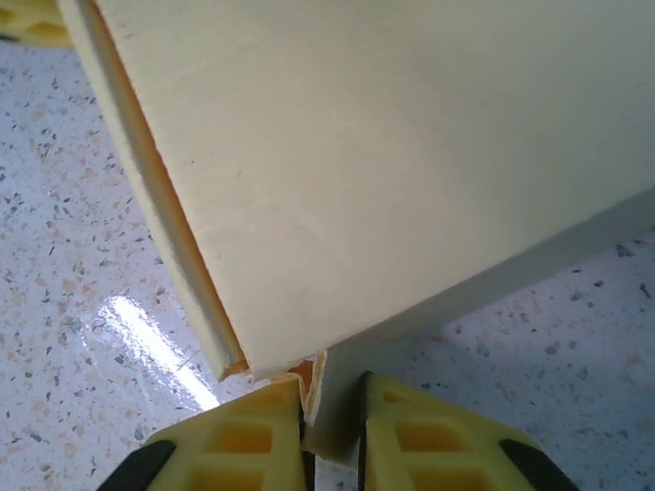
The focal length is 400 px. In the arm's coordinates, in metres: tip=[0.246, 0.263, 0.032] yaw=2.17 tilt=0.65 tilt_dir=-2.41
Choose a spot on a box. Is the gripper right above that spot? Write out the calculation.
Box: at (364, 168)
Where the gripper would land: (334, 398)
Error right in the image: about 0.009 m
Error up in the image: about 0.047 m
Image right, in the arm's axes = (cos(yaw), sin(yaw)) = (cos(2.17), sin(2.17)) = (-0.564, 0.826)
Image up, in the arm's axes = (-sin(yaw), cos(yaw)) = (-0.826, -0.564)
Move = error right * image right + error up * image up = 0.009 * (-0.564, 0.826) + 0.047 * (-0.826, -0.564) = (-0.044, -0.019) m
Target = tip + move = (0.246, 0.263) + (-0.044, -0.019) = (0.202, 0.244) m
Distance to move = sqrt((-0.044)^2 + (-0.019)^2) = 0.048 m
Lined up (within 0.02 m)? 0.048 >= 0.02, so no
